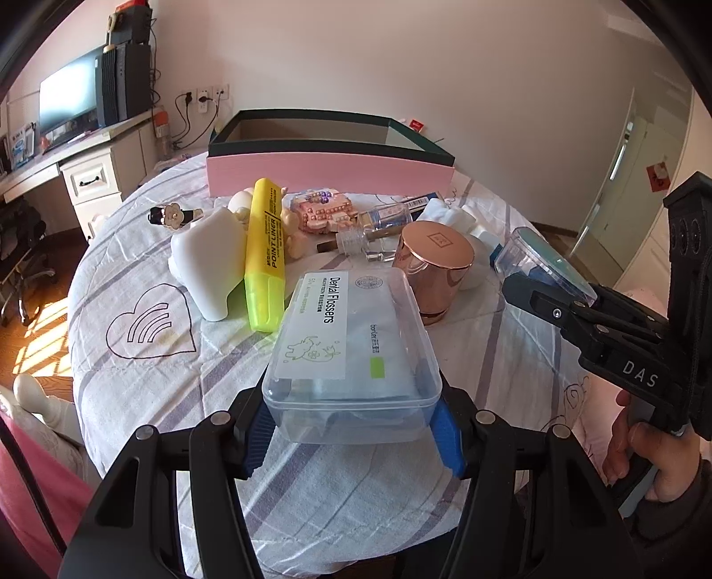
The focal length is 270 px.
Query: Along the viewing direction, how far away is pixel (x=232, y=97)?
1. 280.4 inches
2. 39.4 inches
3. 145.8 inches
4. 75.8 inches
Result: 2
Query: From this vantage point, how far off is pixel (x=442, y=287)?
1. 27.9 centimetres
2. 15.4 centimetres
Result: 2
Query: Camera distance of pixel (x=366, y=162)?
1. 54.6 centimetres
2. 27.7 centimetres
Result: 2
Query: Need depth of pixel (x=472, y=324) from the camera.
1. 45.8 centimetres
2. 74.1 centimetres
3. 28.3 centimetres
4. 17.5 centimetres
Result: 4
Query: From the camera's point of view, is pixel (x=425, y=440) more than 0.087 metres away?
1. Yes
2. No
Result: 1
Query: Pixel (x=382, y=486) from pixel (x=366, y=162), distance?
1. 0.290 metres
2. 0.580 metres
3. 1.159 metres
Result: 1
